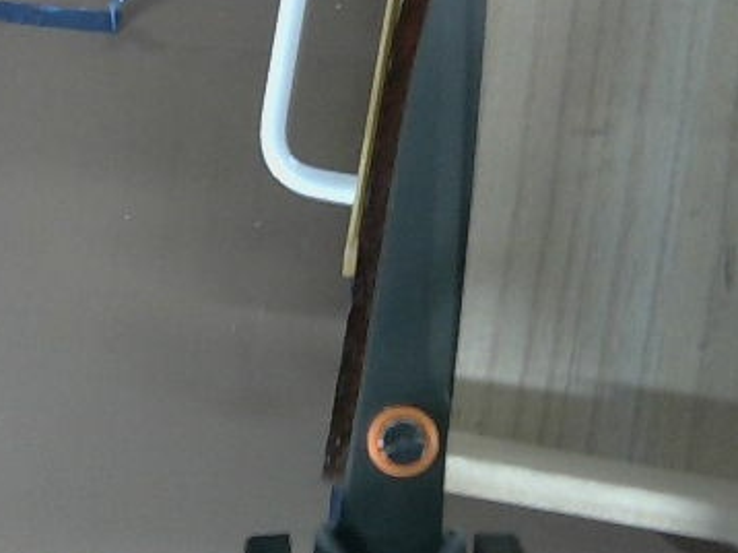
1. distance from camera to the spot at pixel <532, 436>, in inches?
The camera is 11.5 inches from the spot at pixel <532, 436>.
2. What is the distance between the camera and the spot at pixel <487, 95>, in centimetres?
Its depth is about 29.7 centimetres.
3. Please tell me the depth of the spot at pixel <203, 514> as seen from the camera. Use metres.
I'd estimate 0.418 metres.
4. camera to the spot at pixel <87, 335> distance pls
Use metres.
It's roughly 0.417 metres from the lens.
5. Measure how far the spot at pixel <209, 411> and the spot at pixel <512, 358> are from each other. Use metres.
~0.173 metres
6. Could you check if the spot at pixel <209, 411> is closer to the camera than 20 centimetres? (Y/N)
N
